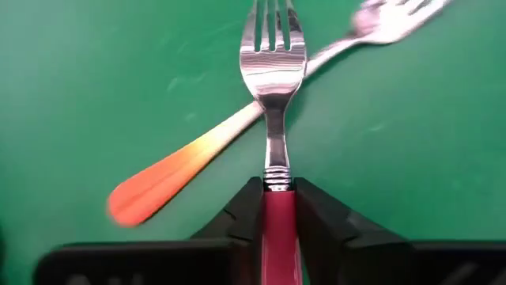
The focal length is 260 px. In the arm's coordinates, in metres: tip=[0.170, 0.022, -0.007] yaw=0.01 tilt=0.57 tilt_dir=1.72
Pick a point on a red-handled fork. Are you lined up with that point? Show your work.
Red-handled fork: at (275, 119)
Going straight down, the gripper lands at: (279, 189)
Error right in the image ≈ -0.001 m
Error up in the image ≈ 0.028 m
Image right, in the arm's axes = (cos(yaw), sin(yaw)) = (cos(0.01), sin(0.01)) = (1.000, 0.010)
Image up, in the arm's axes = (-sin(yaw), cos(yaw)) = (-0.010, 1.000)
Move = error right × image right + error up × image up = -0.001 × (1.000, 0.010) + 0.028 × (-0.010, 1.000) = (-0.001, 0.028) m
New position = tip + move = (0.170, 0.022) + (-0.001, 0.028) = (0.169, 0.050) m
Length of the move = √((-0.001)² + 0.028²) = 0.028 m
Lined up (within 0.02 m)? 0.028 ≥ 0.02, so no
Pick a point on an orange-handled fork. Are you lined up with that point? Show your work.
Orange-handled fork: at (186, 162)
Going straight down, the gripper lands at: (279, 189)
Error right in the image ≈ -0.042 m
Error up in the image ≈ 0.012 m
Image right, in the arm's axes = (cos(yaw), sin(yaw)) = (cos(0.01), sin(0.01)) = (1.000, 0.010)
Image up, in the arm's axes = (-sin(yaw), cos(yaw)) = (-0.010, 1.000)
Move = error right × image right + error up × image up = -0.042 × (1.000, 0.010) + 0.012 × (-0.010, 1.000) = (-0.042, 0.012) m
New position = tip + move = (0.170, 0.022) + (-0.042, 0.012) = (0.128, 0.034) m
Length of the move = √((-0.042)² + 0.012²) = 0.044 m
Lined up (within 0.02 m)? 0.044 ≥ 0.02, so no
